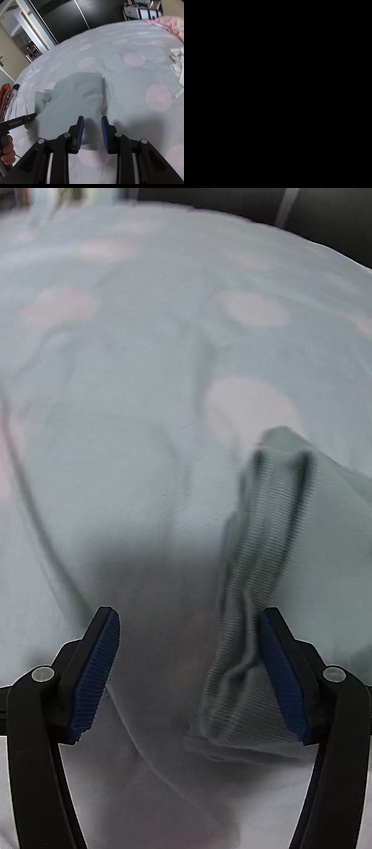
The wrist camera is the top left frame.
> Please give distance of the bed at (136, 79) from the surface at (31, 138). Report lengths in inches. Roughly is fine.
14
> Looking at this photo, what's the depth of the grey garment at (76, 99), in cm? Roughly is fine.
17
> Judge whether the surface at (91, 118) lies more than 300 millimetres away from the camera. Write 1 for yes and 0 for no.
0
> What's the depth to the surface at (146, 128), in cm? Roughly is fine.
13
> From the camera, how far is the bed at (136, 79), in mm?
193
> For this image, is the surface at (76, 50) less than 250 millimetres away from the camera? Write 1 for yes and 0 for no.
0
